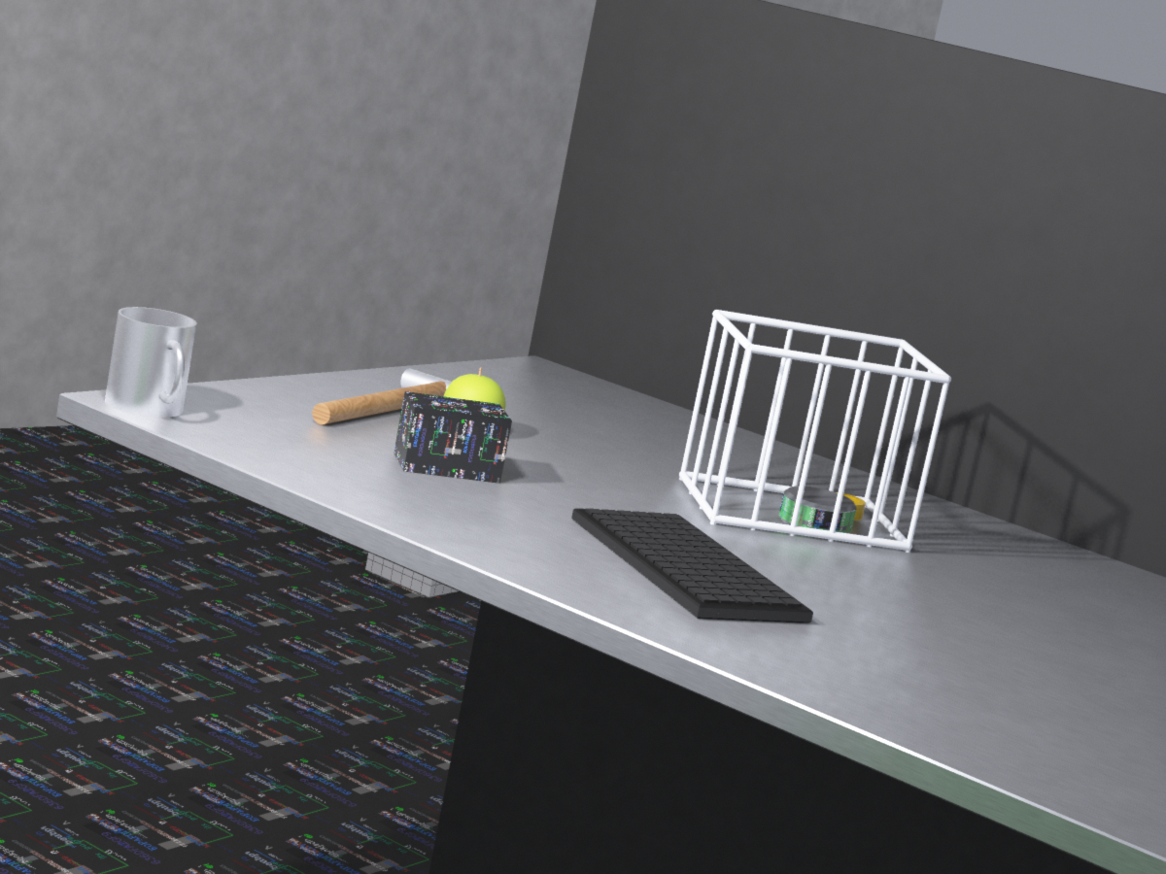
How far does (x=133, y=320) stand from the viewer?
2.685m

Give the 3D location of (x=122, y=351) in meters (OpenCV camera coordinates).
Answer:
(-0.507, -0.095, 2.698)

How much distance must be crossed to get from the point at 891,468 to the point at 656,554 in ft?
1.546

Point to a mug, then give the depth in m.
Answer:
[150, 361], 2.691 m

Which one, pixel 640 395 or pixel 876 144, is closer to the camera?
pixel 876 144

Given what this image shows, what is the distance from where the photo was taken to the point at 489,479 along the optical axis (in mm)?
2714

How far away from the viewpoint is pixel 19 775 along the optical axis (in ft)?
12.251

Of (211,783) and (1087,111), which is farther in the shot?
(211,783)

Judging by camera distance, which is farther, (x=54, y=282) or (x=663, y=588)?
(x=54, y=282)

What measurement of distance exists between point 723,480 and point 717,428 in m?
0.074

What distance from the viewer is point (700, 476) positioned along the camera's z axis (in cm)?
289.3

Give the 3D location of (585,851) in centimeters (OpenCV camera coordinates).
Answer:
(0.3, 58.2, 343.6)

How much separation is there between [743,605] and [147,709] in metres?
1.937

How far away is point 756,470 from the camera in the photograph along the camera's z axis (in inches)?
118.61

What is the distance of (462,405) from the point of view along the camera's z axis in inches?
107.26

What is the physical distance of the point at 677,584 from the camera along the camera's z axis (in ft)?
7.947

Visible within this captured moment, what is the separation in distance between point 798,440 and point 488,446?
609mm

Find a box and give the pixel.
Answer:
(452,437)

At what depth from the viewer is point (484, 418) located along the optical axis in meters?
2.693
